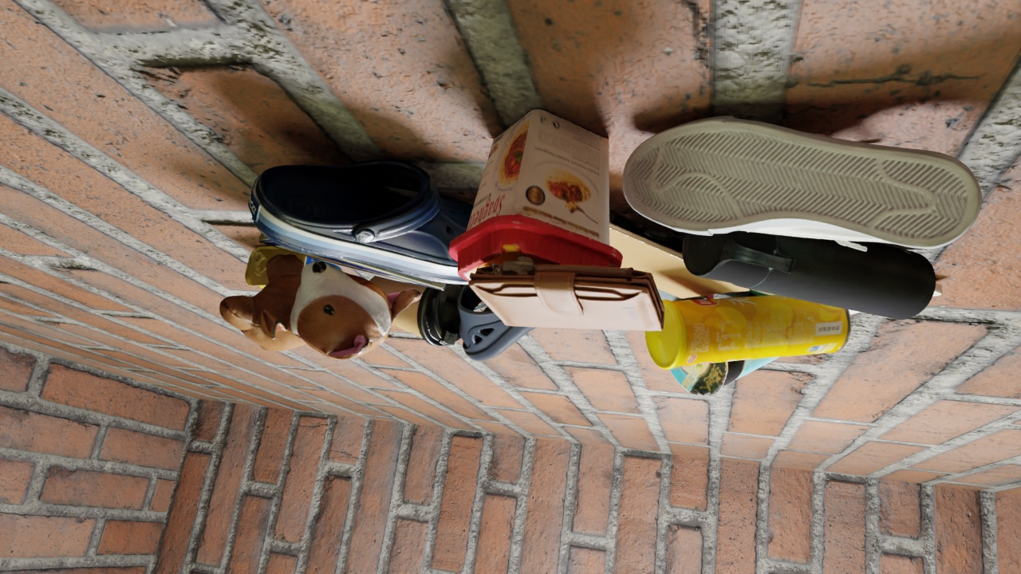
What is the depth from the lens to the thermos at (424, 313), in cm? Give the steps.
Opposite edges: (370, 281), (462, 290)
Actual size across the view ≈ 12.2 cm
Apparent size = √((462 - 370)² + (290 - 281)²) = 92 px
Focal length ≈ 730 px
Depth = focal length × actual size / apparent size = 730 × 12.2 / 92 = 96.8 cm
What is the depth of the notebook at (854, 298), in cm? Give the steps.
Opposite edges: (751, 289), (935, 282)
Actual size across the view ≈ 20.3 cm
Apparent size = √((935 - 751)² + (289 - 282)²) = 184 px
Depth = focal length × actual size / apparent size = 730 × 20.3 / 184 = 80.5 cm
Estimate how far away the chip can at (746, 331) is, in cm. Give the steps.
Opposite edges: (645, 335), (849, 324)
Actual size across the view ≈ 21.7 cm
Apparent size = √((849 - 645)² + (335 - 324)²) = 204 px
Depth = focal length × actual size / apparent size = 730 × 21.7 / 204 = 77.7 cm
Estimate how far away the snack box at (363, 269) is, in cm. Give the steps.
Opposite edges: (259, 238), (445, 288)
Actual size across the view ≈ 21.1 cm
Apparent size = √((445 - 259)² + (288 - 238)²) = 193 px
Depth = focal length × actual size / apparent size = 730 × 21.1 / 193 = 79.8 cm
